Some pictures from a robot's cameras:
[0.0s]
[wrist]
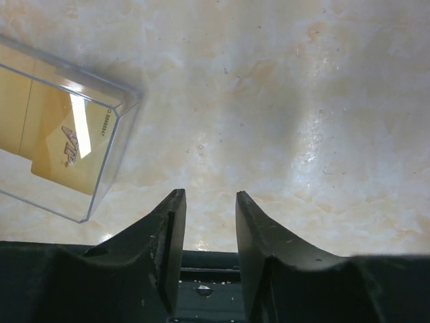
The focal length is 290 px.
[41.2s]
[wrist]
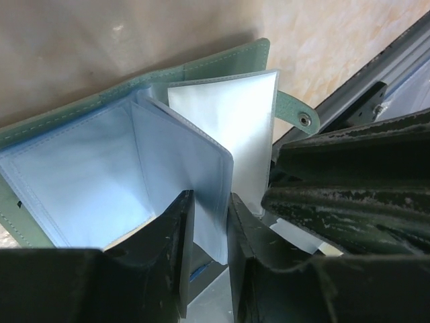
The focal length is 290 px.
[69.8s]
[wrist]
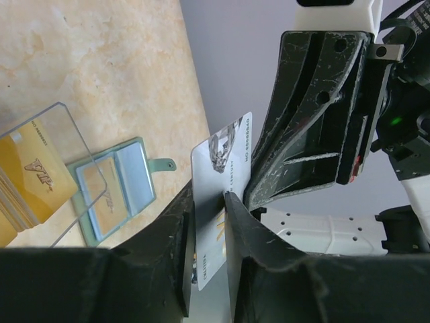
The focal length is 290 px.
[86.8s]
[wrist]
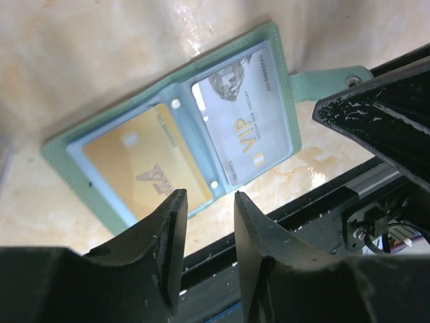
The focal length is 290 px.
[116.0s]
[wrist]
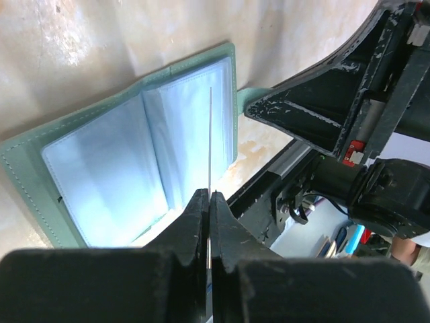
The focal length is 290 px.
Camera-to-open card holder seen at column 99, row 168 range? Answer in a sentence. The open card holder seen at column 99, row 168 sits about 15.7 cm away.
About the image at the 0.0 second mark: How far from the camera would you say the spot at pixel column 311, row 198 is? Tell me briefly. Approximately 27.3 cm.
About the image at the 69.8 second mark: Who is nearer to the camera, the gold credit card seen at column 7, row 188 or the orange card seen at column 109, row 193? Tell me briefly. Looks like the gold credit card.
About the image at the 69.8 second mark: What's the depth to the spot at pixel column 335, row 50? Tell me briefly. Maybe 17.9 cm.
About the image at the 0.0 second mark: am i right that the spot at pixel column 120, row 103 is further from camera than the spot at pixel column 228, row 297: No
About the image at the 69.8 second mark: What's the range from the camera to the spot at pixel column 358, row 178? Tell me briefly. Approximately 72.5 cm.
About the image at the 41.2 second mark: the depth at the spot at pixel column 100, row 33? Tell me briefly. 11.3 cm or so.
